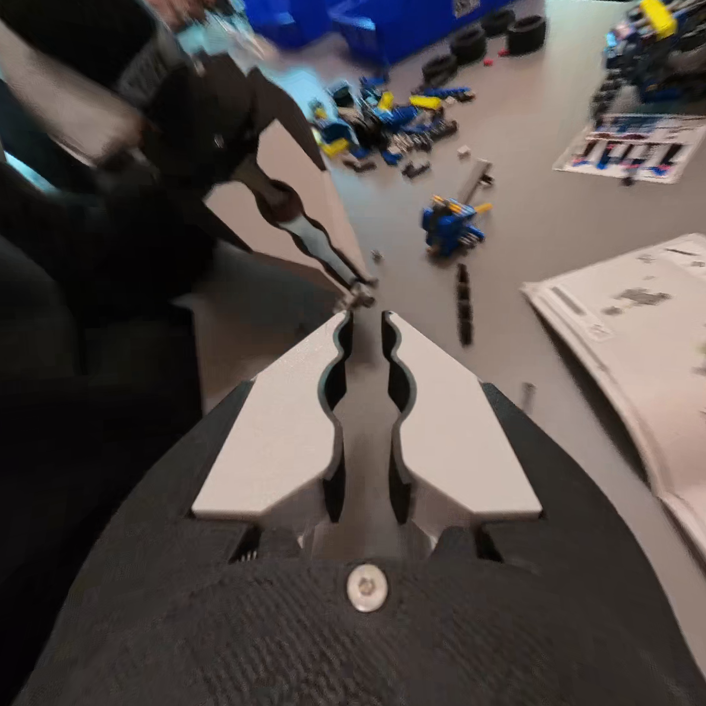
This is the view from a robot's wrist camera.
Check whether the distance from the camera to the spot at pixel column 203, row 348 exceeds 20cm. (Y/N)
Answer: Y
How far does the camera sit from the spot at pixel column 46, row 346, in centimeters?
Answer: Along the camera's viewing axis, the spot at pixel column 46, row 346 is 23.9cm out.
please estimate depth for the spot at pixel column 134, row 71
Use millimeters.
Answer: The spot at pixel column 134, row 71 appears at a camera distance of 173mm.
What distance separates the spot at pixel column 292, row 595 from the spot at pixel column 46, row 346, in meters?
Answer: The distance separating the spot at pixel column 292, row 595 and the spot at pixel column 46, row 346 is roughly 0.273m.
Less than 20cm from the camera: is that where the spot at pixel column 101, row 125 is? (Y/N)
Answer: N
